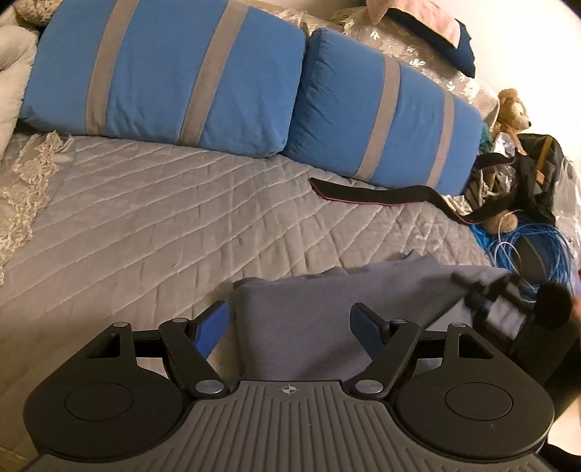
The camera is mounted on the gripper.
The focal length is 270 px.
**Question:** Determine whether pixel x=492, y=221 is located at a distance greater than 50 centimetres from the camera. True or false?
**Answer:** True.

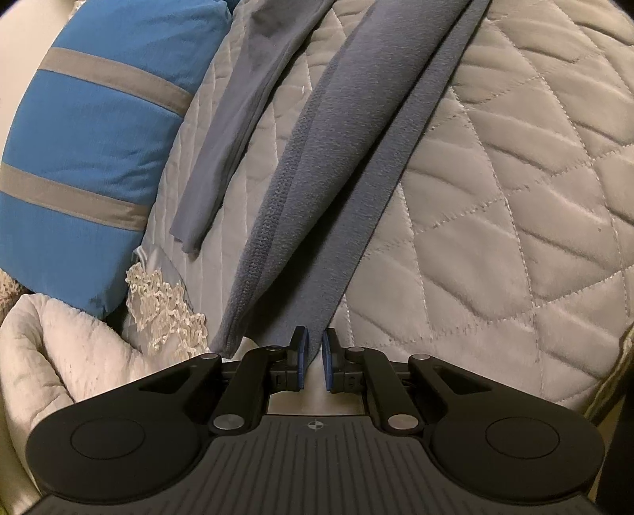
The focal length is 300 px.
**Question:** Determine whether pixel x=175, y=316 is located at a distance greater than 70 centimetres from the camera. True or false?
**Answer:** False.

